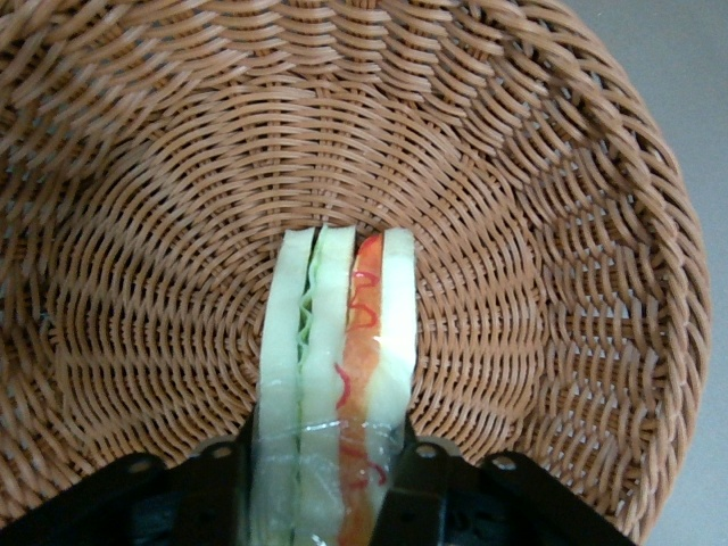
Prompt: Which one's further back, the woven basket located at [512, 226] or the sandwich located at [334, 342]? Reply in plain English.
Response: Comparing the sandwich located at [334, 342] and the woven basket located at [512, 226], the more distant object is the woven basket.

Prompt: What's the distance to the surface at [404, 191] from the camera position, in millimetres? Reply in plain English.
Response: In this image, the depth of the surface at [404, 191] is roughly 181 mm.

Prompt: closer to camera: the surface at [250, 487] or the surface at [607, 207]? Reply in plain English.
Response: Measured from the camera, the closer of the surface at [250, 487] and the surface at [607, 207] is the surface at [250, 487].

Prompt: Is the surface at [537, 530] nearer the camera than the surface at [192, 445] is? Yes or no?
Response: yes

Prompt: I'd like the distance from the camera to the surface at [432, 292]. In millimetres, please. Reply in plain English.
Response: The surface at [432, 292] has a depth from the camera of 186 mm.

